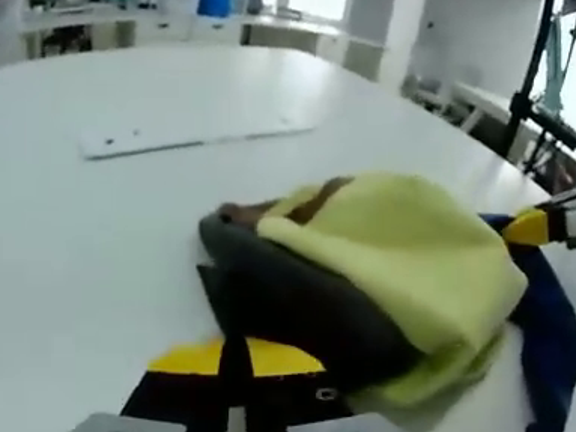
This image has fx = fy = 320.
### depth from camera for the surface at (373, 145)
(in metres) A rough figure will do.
0.44 m or so.

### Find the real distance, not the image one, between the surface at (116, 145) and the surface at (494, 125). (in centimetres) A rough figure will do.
Best guess: 218 cm.

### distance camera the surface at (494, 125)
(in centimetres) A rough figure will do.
The surface at (494, 125) sits about 173 cm away.

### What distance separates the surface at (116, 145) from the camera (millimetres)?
Depth: 295 mm.

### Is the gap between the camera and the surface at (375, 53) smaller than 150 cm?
no

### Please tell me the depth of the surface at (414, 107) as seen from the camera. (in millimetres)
About 702 mm.

